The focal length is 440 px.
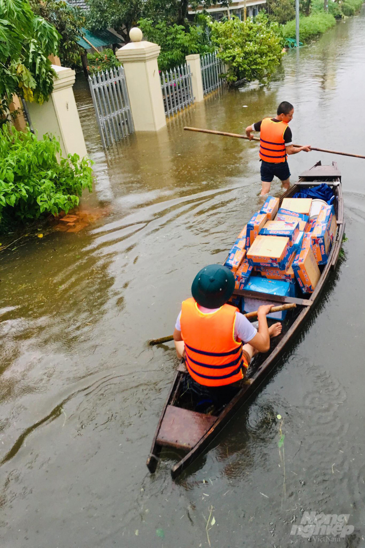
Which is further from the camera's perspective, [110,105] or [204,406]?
[110,105]

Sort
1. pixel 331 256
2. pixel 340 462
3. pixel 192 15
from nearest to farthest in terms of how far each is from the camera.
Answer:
pixel 340 462 → pixel 331 256 → pixel 192 15

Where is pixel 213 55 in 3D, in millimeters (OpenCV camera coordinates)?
(1119, -7999, 15969)

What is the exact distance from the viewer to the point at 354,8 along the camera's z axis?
4744cm

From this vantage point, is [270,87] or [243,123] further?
[270,87]

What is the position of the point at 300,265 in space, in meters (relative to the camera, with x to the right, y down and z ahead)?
(1.24, -0.09, 4.61)

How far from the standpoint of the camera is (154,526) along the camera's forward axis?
3.06 metres

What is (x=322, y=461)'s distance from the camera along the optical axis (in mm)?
3379

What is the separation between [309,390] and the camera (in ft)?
13.1

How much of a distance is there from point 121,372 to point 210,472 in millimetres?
1412

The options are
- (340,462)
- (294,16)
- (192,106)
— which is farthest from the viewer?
(294,16)

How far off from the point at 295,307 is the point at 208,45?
51.9ft

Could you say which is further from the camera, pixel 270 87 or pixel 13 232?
pixel 270 87

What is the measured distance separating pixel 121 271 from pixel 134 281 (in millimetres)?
363

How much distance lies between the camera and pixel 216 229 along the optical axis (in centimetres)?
682

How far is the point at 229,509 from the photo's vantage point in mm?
3115

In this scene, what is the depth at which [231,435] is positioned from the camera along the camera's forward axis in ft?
12.0

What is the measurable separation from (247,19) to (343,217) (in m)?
12.9

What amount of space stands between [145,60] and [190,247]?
7.04m

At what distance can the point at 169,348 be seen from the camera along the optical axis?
4621 millimetres

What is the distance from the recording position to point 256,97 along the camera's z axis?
1480 centimetres

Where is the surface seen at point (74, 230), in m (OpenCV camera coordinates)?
(-1.80, -0.73, 7.29)

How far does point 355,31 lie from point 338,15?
1496 centimetres
